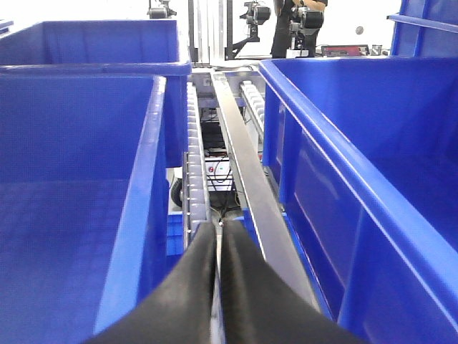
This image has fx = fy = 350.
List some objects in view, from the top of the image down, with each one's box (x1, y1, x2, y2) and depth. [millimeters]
blue plastic bin: [389, 0, 458, 57], 891 mm
blue plastic bin: [0, 19, 191, 167], 931 mm
blue plastic bin: [260, 58, 458, 344], 599 mm
metal conveyor rail: [211, 72, 320, 311], 390 mm
blue plastic bin: [0, 75, 180, 344], 520 mm
metal conveyor rail: [240, 80, 265, 142], 909 mm
metal conveyor rail: [182, 82, 211, 249], 506 mm

